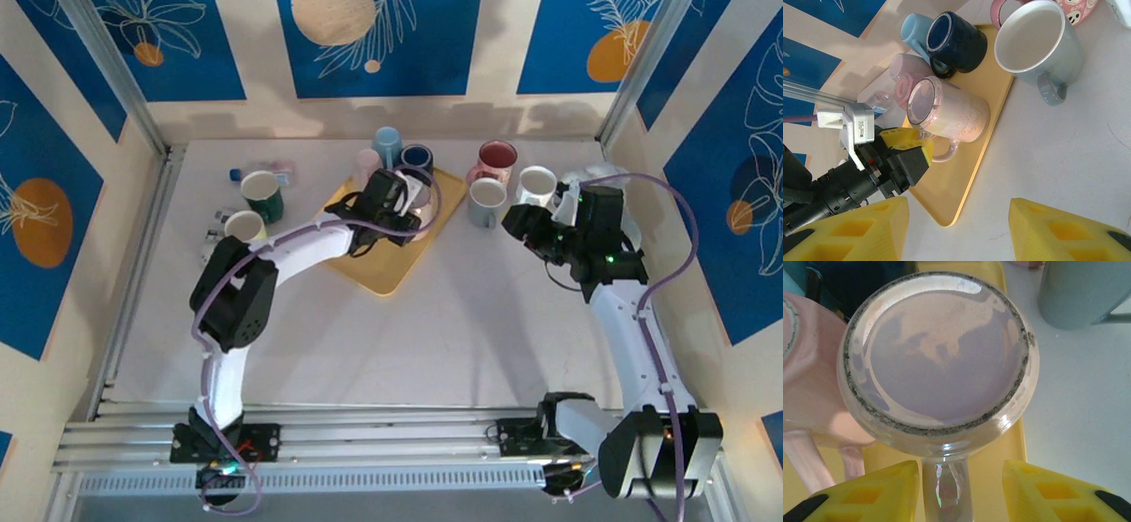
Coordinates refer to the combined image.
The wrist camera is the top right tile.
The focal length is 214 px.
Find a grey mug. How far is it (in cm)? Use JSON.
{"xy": [1038, 46], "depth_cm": 23.0}
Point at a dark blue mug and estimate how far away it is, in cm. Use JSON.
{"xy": [956, 40], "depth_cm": 36.2}
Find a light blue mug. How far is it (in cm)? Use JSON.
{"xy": [913, 27], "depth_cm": 41.1}
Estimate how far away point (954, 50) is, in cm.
37.0
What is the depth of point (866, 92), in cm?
82.0
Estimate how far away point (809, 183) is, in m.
0.243
